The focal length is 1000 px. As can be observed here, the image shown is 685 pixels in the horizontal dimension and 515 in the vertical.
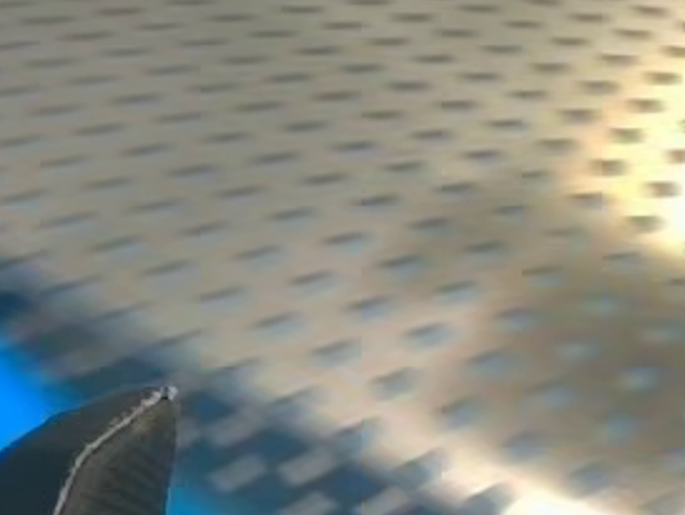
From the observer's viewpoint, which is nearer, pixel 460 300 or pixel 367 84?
pixel 460 300

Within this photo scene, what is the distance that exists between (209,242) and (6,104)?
0.08 meters

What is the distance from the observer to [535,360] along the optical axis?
0.22 m

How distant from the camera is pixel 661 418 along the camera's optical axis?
0.21 metres

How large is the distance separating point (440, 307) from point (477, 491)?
0.05m

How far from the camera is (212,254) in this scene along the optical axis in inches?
9.53

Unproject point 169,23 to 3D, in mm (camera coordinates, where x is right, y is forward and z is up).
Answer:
(-53, 307, 71)

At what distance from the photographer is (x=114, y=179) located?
0.26 metres

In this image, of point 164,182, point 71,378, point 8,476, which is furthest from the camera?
point 164,182

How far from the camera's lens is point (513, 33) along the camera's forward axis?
0.30 metres

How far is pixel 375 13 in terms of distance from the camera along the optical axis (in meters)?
0.31

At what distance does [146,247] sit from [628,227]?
0.395 ft

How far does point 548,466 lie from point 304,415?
0.05m

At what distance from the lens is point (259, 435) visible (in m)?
0.21

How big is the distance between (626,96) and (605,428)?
11.5 cm

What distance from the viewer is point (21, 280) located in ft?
0.78

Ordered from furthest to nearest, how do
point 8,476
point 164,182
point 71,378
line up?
point 164,182, point 71,378, point 8,476

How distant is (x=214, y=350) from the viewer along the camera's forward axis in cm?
22.2

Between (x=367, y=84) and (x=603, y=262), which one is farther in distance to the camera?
(x=367, y=84)

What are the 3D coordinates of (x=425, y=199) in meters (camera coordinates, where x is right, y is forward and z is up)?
(0.021, 0.254, 0.014)

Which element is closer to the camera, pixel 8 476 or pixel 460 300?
pixel 8 476

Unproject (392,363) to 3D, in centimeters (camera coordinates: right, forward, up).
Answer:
(1.1, 22.0, -2.4)

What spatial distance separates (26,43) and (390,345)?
0.508 ft
